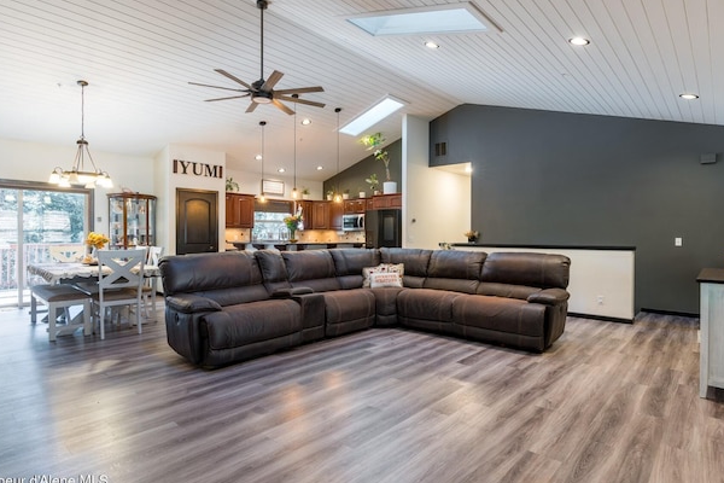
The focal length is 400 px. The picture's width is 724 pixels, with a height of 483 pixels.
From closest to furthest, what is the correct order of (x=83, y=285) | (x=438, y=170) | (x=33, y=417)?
(x=33, y=417), (x=83, y=285), (x=438, y=170)

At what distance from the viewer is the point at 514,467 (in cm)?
210

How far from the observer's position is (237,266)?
452 centimetres

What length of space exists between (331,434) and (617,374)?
105 inches

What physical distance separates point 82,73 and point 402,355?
16.6 ft

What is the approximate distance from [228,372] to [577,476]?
109 inches

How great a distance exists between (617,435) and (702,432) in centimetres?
55

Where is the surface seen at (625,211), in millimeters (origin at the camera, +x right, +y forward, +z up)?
(4147, 6277, 464)

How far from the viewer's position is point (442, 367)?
369cm

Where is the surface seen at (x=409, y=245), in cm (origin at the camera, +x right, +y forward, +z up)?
(96, 808, -9)

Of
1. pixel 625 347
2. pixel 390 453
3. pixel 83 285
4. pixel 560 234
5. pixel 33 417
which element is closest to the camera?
pixel 390 453

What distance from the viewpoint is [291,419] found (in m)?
2.65

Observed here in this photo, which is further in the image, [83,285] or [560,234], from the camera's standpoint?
[560,234]

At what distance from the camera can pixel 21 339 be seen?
465 centimetres

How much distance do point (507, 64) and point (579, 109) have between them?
2.31m

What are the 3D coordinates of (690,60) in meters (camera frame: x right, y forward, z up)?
(2.70, 3.28, 1.48)

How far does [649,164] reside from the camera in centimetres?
608

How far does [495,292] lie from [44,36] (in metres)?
5.70

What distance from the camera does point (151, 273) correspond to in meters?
5.44

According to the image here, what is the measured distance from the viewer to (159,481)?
1995 millimetres

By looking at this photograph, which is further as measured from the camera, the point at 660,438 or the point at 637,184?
the point at 637,184

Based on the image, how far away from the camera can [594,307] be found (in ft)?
18.9

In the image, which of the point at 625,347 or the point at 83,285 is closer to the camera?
the point at 625,347
